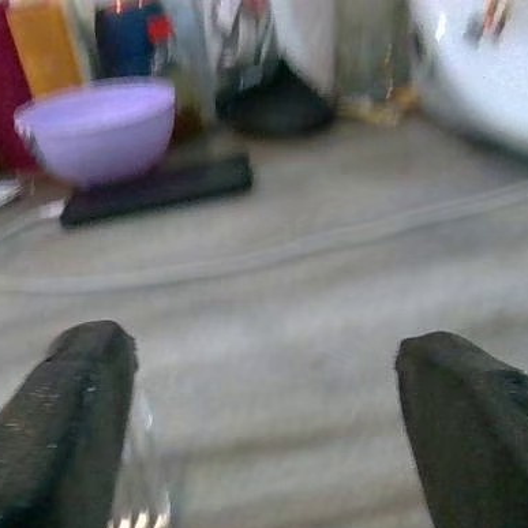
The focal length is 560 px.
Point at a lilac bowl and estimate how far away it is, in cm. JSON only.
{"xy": [101, 133], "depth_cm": 43.4}
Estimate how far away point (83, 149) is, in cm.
43.9
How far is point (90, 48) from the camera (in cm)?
54.8
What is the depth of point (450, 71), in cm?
33.4
